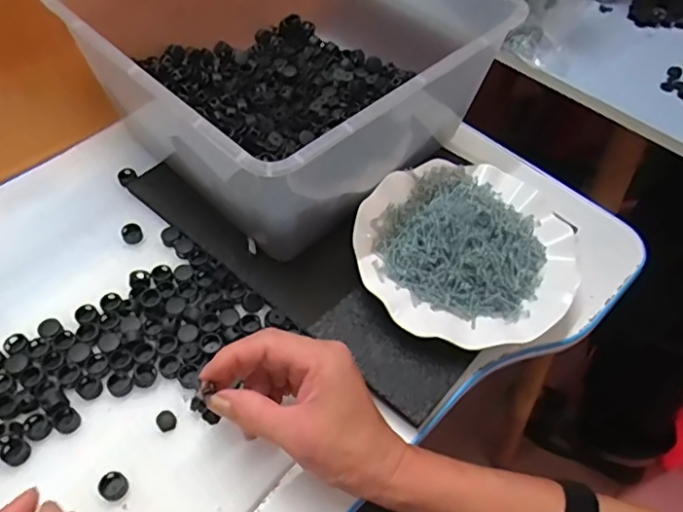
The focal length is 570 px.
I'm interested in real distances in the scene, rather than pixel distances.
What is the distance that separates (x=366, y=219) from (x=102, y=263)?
22.9 centimetres

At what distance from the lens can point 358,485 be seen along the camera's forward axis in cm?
34.7

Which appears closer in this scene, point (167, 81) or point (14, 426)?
point (14, 426)

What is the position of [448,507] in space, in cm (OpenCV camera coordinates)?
(6.6, 15.5, 35.0)

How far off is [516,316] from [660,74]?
1.101 feet

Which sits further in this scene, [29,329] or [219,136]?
[29,329]

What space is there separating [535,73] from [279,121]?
10.44 inches

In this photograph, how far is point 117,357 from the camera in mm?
429

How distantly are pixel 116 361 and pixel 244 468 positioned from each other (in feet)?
0.42

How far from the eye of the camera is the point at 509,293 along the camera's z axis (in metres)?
0.45

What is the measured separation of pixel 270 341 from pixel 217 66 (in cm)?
36.9

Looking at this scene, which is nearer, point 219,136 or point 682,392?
point 219,136

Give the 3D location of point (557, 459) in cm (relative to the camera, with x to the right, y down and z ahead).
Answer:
(39.9, 37.7, 105.1)

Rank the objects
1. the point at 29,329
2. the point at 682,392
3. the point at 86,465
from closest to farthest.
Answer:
the point at 86,465 < the point at 29,329 < the point at 682,392

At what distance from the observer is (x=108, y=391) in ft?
1.36

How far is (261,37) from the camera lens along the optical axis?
2.127ft

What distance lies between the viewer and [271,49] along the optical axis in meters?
0.65

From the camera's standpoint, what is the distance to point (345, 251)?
1.544ft

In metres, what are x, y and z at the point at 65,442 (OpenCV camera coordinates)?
(-0.192, 0.130, 0.396)

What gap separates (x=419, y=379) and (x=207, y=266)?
198 mm

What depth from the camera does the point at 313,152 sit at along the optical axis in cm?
36.3

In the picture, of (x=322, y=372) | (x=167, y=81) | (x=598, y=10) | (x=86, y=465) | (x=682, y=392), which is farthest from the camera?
(x=682, y=392)

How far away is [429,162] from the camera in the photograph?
1.718 ft
